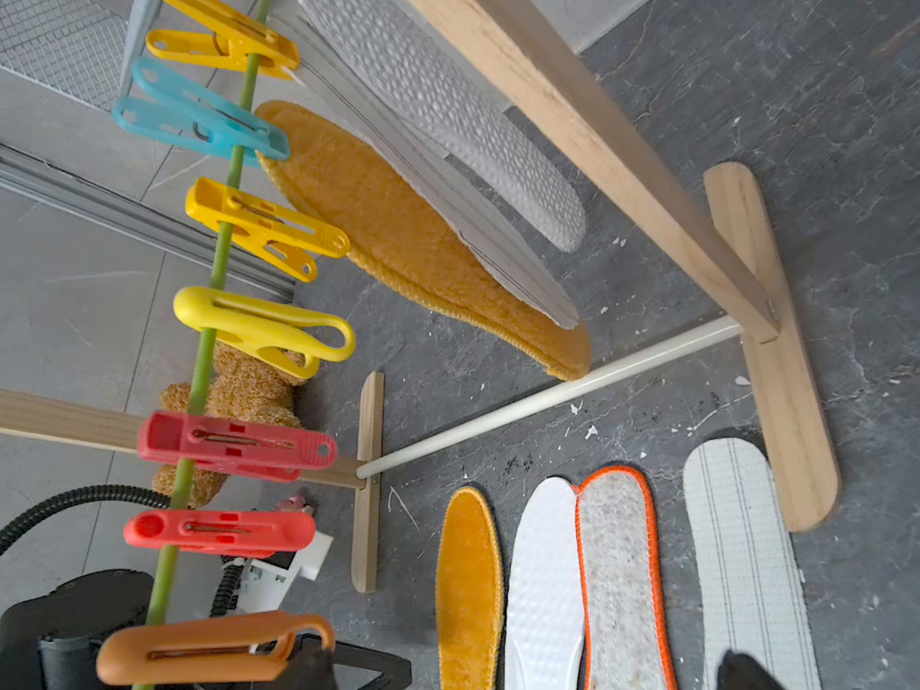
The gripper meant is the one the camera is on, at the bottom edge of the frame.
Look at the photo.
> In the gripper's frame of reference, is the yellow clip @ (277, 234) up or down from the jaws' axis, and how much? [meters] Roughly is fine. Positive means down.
-0.05
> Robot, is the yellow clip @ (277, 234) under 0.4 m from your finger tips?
Yep.
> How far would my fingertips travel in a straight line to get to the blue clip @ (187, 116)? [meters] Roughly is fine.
0.21
